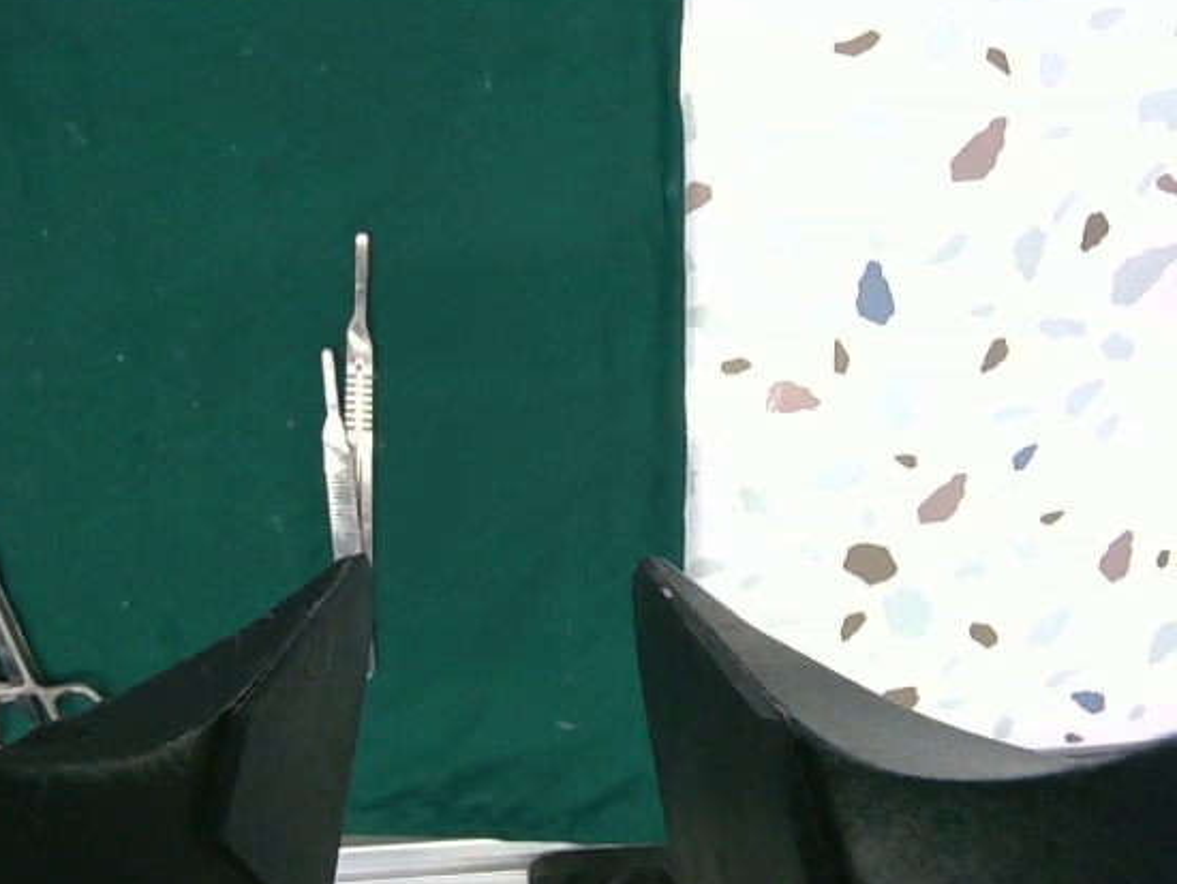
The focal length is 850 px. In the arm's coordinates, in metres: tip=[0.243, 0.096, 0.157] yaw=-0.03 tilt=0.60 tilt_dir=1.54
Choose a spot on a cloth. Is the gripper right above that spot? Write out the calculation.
Cloth: at (99, 174)
Where the gripper would land: (503, 416)
Offset right in the image ≈ -0.126 m
Offset up in the image ≈ 0.078 m
Image right, in the arm's axes = (cos(yaw), sin(yaw)) = (cos(-0.03), sin(-0.03)) = (1.000, -0.030)
Image up, in the arm's axes = (-sin(yaw), cos(yaw)) = (0.030, 1.000)
Move = offset right * image right + offset up * image up = -0.126 * (1.000, -0.030) + 0.078 * (0.030, 1.000) = (-0.124, 0.082) m
Target = tip + move = (0.243, 0.096) + (-0.124, 0.082) = (0.119, 0.178) m
Distance to move = sqrt((-0.124)^2 + 0.082^2) = 0.149 m
Lined up (within 0.02 m)? 0.149 >= 0.02, so no
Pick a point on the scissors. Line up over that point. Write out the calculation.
Scissors: at (9, 673)
Where the gripper would land: (503, 416)
Offset right in the image ≈ -0.186 m
Offset up in the image ≈ -0.099 m
Image right, in the arm's axes = (cos(yaw), sin(yaw)) = (cos(-0.03), sin(-0.03)) = (1.000, -0.030)
Image up, in the arm's axes = (-sin(yaw), cos(yaw)) = (0.030, 1.000)
Move = offset right * image right + offset up * image up = -0.186 * (1.000, -0.030) + (-0.099) * (0.030, 1.000) = (-0.189, -0.093) m
Target = tip + move = (0.243, 0.096) + (-0.189, -0.093) = (0.054, 0.003) m
Distance to move = sqrt((-0.189)^2 + (-0.093)^2) = 0.211 m
Lined up to begin with (within 0.02 m)? 0.211 >= 0.02, so no
